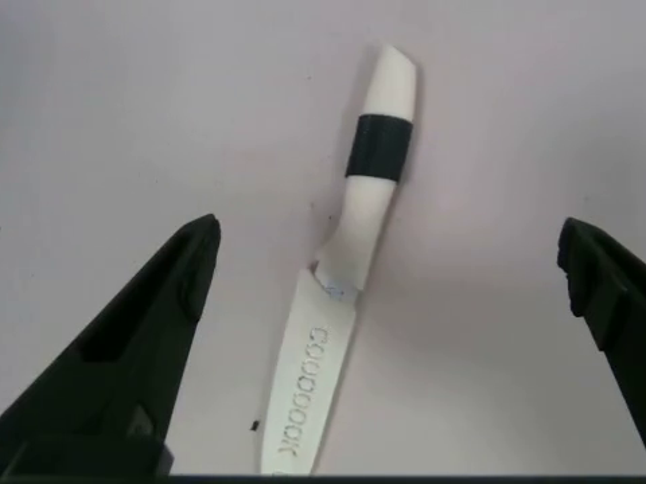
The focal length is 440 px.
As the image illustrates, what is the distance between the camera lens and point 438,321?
176mm

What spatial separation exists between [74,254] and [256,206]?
0.266 feet

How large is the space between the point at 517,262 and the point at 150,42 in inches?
6.75

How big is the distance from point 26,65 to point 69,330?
11.1 centimetres

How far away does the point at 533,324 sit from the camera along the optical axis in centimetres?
17.0

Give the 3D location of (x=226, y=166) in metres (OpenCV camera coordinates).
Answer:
(-0.040, -0.032, 0.187)

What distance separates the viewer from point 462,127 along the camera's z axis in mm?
172

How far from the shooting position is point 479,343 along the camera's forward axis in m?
0.174

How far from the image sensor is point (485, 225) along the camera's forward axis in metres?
0.172

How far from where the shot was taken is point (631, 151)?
6.44 inches

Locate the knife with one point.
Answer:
(366,215)

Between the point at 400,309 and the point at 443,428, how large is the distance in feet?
0.173

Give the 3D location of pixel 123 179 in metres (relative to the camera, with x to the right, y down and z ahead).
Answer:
(-0.083, -0.026, 0.191)

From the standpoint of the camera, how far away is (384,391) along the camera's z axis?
179mm

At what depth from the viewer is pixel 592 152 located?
0.543 ft
